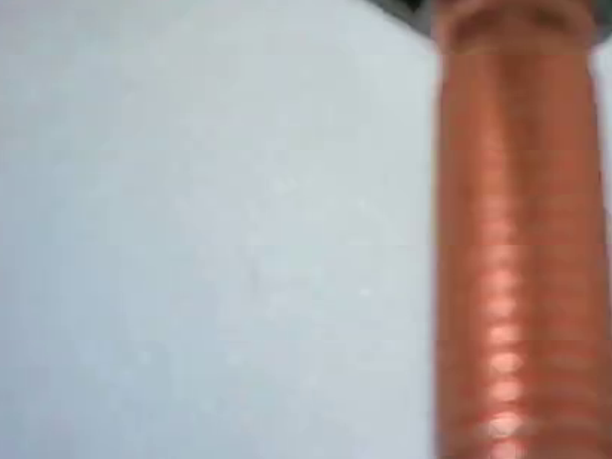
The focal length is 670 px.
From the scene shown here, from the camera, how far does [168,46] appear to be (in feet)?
0.43

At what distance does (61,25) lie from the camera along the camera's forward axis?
0.13 metres

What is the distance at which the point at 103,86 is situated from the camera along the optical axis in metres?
0.14

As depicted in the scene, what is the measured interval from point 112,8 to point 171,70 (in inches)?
0.64

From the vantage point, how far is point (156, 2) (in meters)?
0.12

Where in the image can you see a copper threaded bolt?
(526,274)

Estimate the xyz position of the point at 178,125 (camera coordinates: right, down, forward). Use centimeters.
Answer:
(-2.7, -2.2, 14.2)

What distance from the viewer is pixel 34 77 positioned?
0.437 ft

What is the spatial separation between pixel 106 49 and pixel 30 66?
1.6cm

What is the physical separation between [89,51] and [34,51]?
0.034 feet

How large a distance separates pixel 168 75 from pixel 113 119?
0.02 metres

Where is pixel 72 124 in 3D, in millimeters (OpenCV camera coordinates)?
(-49, -22, 140)

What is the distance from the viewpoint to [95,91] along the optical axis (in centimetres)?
13.6

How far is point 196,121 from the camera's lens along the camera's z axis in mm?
141

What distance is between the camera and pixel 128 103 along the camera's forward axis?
5.43 inches
